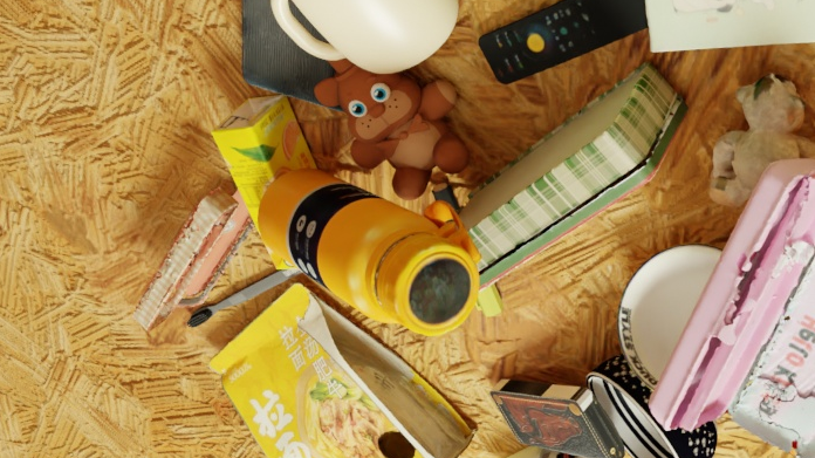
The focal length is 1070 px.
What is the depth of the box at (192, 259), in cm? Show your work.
Opposite edges: (237, 191), (149, 331)
Physical span across the view ~ 14.3 cm
Span in pixels = sqrt((237 - 149)**2 + (331 - 191)**2) = 165 px
Distance = focal length * physical span / span in pixels = 1070 * 14.3 / 165 = 92.7 cm
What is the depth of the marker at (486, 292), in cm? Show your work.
Opposite edges: (440, 178), (496, 316)
Physical span across the view ~ 12.2 cm
Span in pixels = sqrt((496 - 440)**2 + (316 - 178)**2) = 149 px
Distance = focal length * physical span / span in pixels = 1070 * 12.2 / 149 = 87.6 cm
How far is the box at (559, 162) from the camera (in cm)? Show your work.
Opposite edges: (474, 245), (680, 97)
Physical span across the view ~ 18.1 cm
Span in pixels = sqrt((680 - 474)**2 + (245 - 97)**2) = 254 px
Distance = focal length * physical span / span in pixels = 1070 * 18.1 / 254 = 76.2 cm
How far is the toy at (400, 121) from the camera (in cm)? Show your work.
Opposite edges: (314, 94), (456, 94)
Physical span across the view ~ 10.5 cm
Span in pixels = 456 - 314 = 142 px
Distance = focal length * physical span / span in pixels = 1070 * 10.5 / 142 = 79.1 cm
